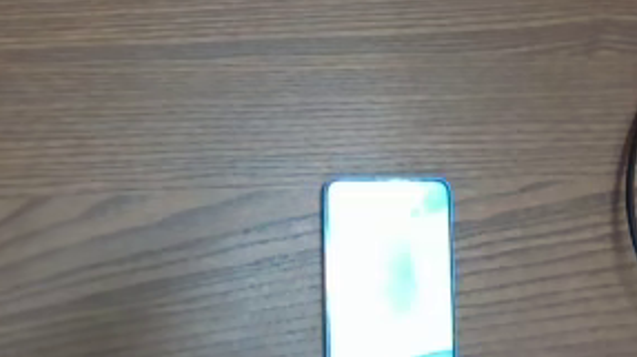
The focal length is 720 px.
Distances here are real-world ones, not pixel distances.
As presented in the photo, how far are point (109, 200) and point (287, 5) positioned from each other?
16.0 centimetres

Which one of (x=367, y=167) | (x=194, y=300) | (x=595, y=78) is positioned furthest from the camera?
(x=595, y=78)

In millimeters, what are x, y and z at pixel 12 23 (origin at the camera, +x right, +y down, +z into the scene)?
(-184, -93, 426)

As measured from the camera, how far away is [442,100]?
458 mm

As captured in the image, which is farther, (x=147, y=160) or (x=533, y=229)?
(x=533, y=229)

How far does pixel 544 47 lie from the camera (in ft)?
1.562

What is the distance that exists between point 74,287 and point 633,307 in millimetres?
334

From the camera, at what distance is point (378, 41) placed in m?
0.459

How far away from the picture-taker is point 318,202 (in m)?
0.433

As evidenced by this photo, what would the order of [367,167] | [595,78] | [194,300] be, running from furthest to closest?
[595,78]
[367,167]
[194,300]

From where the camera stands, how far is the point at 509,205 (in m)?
0.451

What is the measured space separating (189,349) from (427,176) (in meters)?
0.175

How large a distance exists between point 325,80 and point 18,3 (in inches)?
7.48

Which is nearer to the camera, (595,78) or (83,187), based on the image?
(83,187)

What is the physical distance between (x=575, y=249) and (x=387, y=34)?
0.569ft

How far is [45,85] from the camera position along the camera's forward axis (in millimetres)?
422

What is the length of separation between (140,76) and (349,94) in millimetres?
126

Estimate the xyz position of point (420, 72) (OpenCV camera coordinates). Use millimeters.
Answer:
(60, -63, 459)

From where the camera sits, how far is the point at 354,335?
41.0 centimetres

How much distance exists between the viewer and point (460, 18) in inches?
18.53

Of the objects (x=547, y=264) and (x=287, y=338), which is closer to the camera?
(x=287, y=338)

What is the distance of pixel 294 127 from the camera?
0.440 metres

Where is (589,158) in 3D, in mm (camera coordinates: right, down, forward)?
(164, -11, 466)
